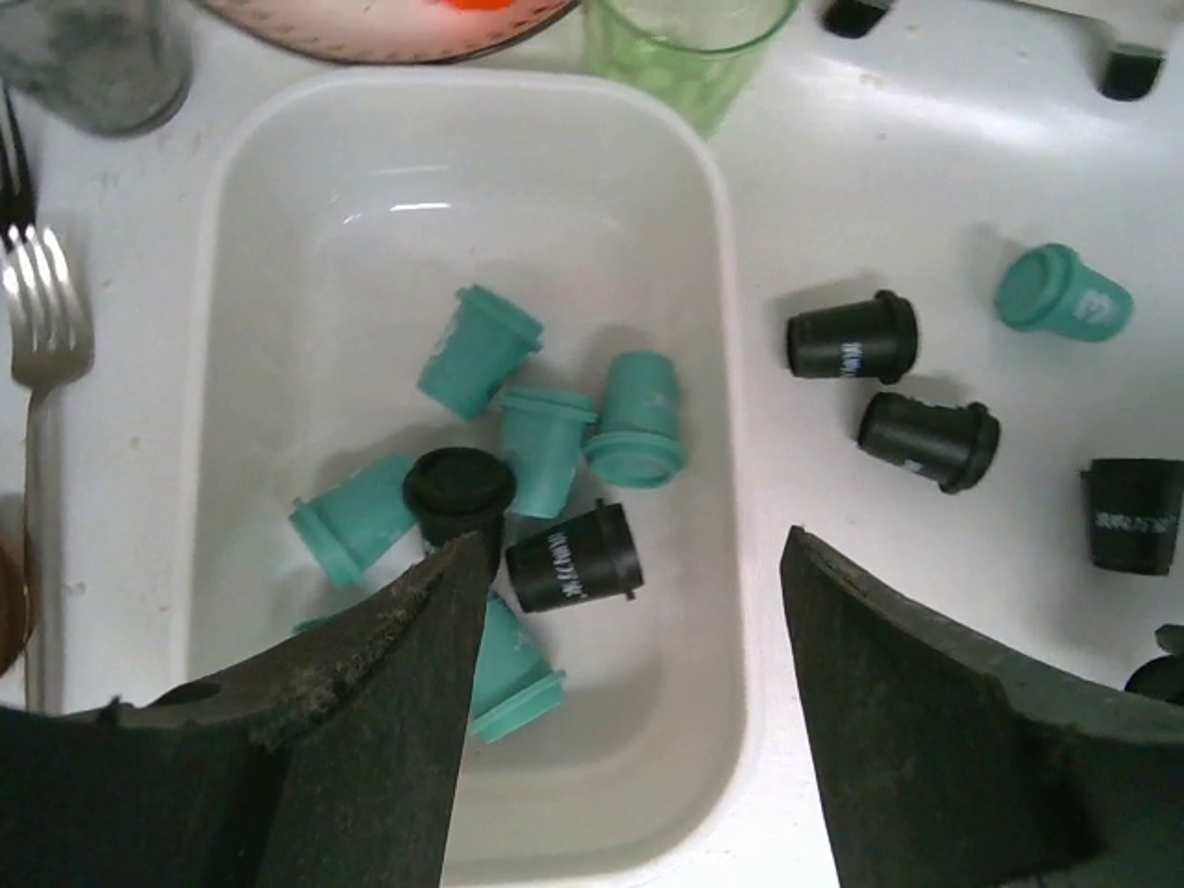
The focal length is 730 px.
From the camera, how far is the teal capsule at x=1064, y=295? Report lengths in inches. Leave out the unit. 10.8
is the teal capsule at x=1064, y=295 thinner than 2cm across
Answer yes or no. No.
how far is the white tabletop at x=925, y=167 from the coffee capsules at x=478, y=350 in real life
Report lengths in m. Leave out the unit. 0.213
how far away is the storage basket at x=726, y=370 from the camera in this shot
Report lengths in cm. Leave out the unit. 22.3
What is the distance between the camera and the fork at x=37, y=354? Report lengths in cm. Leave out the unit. 25.9
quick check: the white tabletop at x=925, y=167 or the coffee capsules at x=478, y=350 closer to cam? coffee capsules
